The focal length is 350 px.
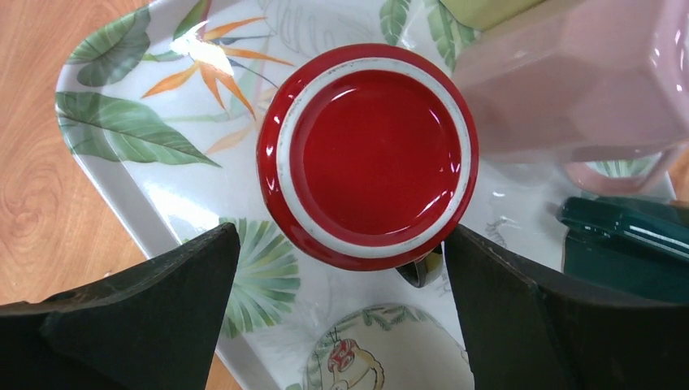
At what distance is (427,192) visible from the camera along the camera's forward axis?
0.126 m

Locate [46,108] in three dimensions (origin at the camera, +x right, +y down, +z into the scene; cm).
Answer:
(-15.1, -4.3, 17.6)

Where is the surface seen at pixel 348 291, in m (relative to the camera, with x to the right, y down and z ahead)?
(0.004, 0.061, 0.215)

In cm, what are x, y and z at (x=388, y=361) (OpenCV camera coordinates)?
(2.3, 8.0, 16.5)

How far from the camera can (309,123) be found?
11.8cm

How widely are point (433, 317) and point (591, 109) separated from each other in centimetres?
15.3

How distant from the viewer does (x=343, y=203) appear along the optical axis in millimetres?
123

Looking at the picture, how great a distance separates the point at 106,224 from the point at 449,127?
0.183m

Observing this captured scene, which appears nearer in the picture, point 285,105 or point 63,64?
point 285,105

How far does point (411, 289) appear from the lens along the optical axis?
0.733 ft

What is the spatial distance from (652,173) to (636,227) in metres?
0.031

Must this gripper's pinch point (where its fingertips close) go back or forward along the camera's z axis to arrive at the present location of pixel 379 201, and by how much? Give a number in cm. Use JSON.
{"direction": "back", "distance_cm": 2.5}

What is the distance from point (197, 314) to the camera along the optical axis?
108 millimetres

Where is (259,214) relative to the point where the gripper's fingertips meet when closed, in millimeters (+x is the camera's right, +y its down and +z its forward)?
(-41, -6, 51)

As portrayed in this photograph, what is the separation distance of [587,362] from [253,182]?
169 millimetres

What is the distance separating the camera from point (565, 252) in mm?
240

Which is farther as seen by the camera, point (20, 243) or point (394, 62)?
point (20, 243)

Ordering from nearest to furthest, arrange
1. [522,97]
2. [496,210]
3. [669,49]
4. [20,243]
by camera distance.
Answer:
1. [669,49]
2. [522,97]
3. [20,243]
4. [496,210]

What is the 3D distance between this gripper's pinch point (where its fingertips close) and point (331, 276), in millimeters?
71

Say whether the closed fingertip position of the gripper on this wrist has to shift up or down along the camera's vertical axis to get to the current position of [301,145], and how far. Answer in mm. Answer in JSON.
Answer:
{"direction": "up", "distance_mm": 34}

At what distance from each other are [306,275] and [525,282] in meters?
0.144

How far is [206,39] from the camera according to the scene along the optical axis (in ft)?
0.605

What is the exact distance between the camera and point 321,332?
215 mm

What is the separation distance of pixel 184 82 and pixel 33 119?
7.7 centimetres

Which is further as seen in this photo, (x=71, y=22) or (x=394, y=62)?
(x=71, y=22)

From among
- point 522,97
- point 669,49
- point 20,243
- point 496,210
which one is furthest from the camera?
point 496,210

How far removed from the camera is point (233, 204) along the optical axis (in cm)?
19.6
